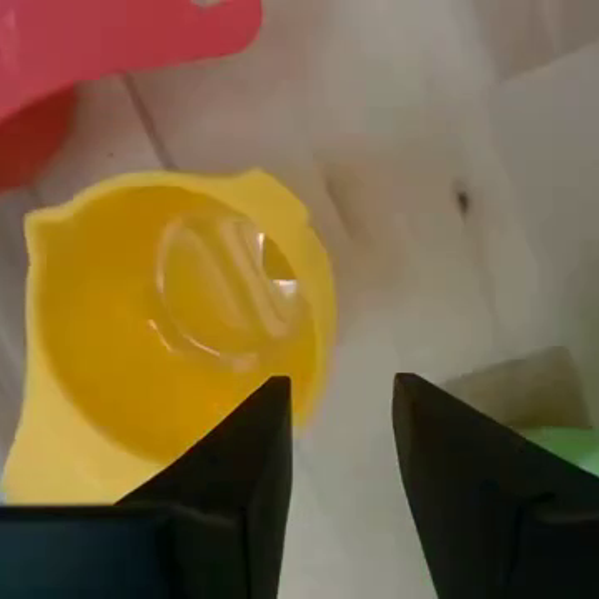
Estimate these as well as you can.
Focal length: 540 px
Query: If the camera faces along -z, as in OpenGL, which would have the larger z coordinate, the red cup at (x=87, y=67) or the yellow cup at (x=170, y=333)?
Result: the red cup
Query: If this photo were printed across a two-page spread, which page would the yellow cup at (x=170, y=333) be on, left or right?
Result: left
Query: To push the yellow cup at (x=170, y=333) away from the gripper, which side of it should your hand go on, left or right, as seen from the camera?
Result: right
